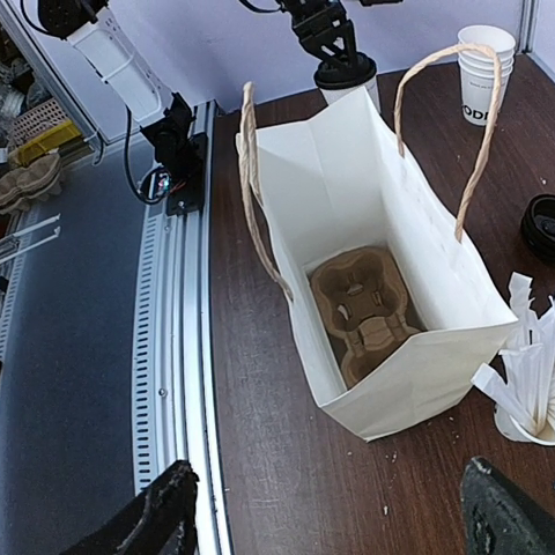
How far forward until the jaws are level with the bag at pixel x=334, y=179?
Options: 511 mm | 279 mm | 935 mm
279 mm
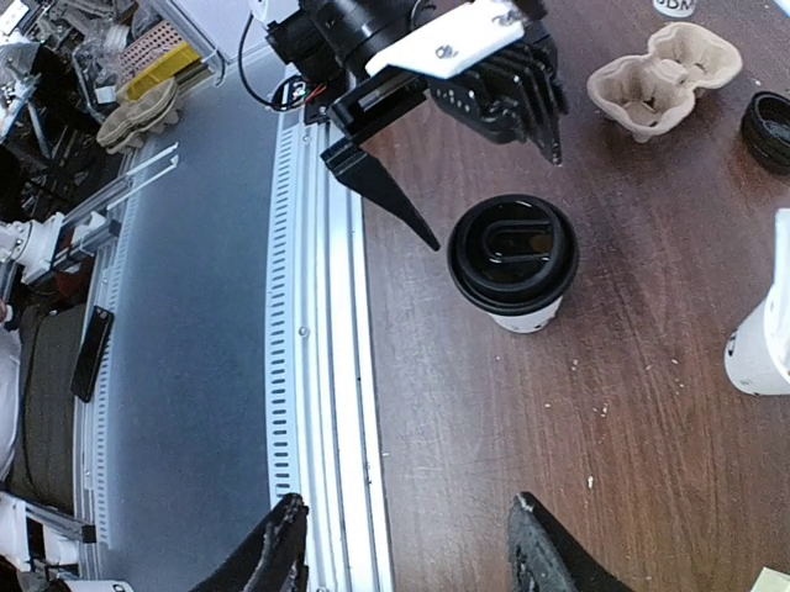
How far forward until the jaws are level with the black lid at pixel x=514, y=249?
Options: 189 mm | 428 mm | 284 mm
189 mm
